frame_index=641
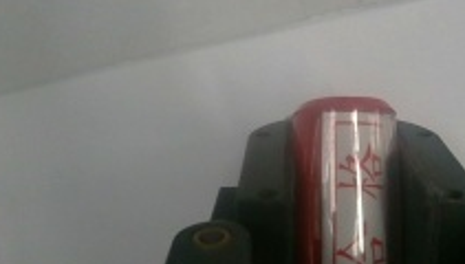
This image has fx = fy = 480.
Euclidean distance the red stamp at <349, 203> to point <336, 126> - 1.5 cm
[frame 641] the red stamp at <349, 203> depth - 8.6 cm
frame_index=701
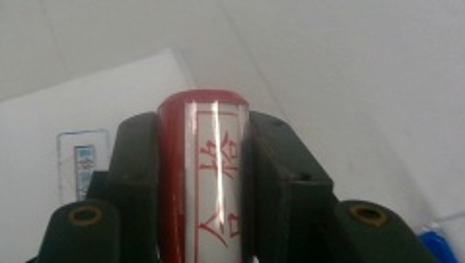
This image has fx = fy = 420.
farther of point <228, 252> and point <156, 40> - point <156, 40>
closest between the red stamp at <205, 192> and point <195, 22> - the red stamp at <205, 192>
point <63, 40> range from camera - 20.9 cm
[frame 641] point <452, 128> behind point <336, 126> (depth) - 3.3 cm
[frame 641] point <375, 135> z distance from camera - 8.9 cm
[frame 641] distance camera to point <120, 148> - 13.1 cm
